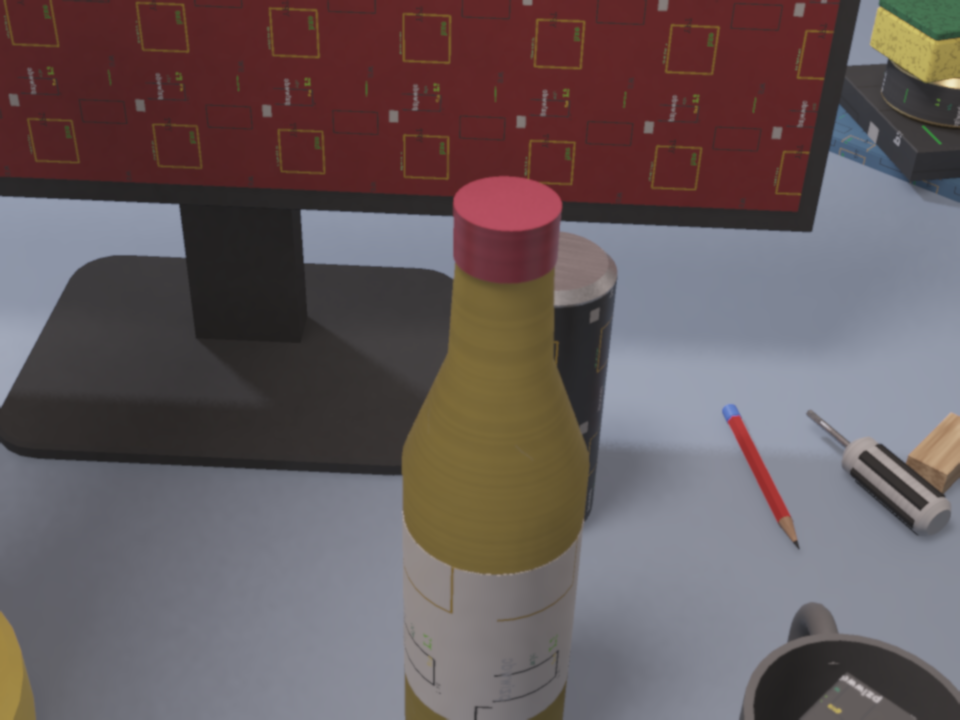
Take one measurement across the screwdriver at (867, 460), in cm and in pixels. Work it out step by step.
Real size ~ 8.9 cm
Edge pixels: (808, 410), (944, 526)
Size in pixels = sqrt((944 - 808)**2 + (526 - 410)**2) = 179 px
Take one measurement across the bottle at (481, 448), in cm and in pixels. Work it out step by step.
Real size ~ 5.7 cm
Edge pixels: (403, 448), (586, 448)
Size in pixels = 586 - 403 = 183 px
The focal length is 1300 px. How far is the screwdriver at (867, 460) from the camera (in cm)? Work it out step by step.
Distance = focal length * real size / size in pixels = 1300 * 8.9 / 179 = 64.6 cm
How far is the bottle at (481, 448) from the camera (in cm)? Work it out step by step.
Distance = focal length * real size / size in pixels = 1300 * 5.7 / 183 = 40.5 cm
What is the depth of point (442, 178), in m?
0.606
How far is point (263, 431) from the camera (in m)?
0.621
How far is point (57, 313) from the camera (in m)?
0.694
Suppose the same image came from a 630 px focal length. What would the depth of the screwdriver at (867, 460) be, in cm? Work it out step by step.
Distance = focal length * real size / size in pixels = 630 * 8.9 / 179 = 31.3 cm
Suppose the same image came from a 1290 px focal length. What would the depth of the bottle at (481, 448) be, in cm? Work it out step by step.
Distance = focal length * real size / size in pixels = 1290 * 5.7 / 183 = 40.2 cm
